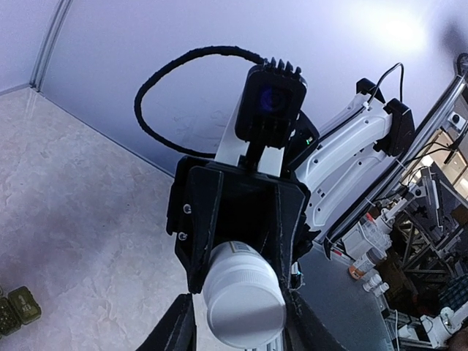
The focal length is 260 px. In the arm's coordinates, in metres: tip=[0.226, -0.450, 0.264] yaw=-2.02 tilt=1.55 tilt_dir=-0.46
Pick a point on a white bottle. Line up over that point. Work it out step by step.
White bottle: pixel (246, 316)
Spot straight below the gripper: (237, 303)
Offset right in the image ≈ -0.003 m
Offset up in the image ≈ -0.012 m
Image right, in the arm's axes = (cos(yaw), sin(yaw)) = (cos(-2.02), sin(-2.02)) = (-0.434, -0.901)
Image up, in the arm's axes = (-sin(yaw), cos(yaw)) = (0.901, -0.434)
Move = offset right · image right + offset up · image up = -0.003 · (-0.434, -0.901) + (-0.012) · (0.901, -0.434) = (-0.010, 0.008) m
New position = tip + move = (0.226, -0.450) + (-0.010, 0.008) = (0.216, -0.442) m
Length of the move = √((-0.010)² + 0.008²) = 0.013 m
Lined up before moving (within 0.02 m)? 0.013 < 0.02, so yes
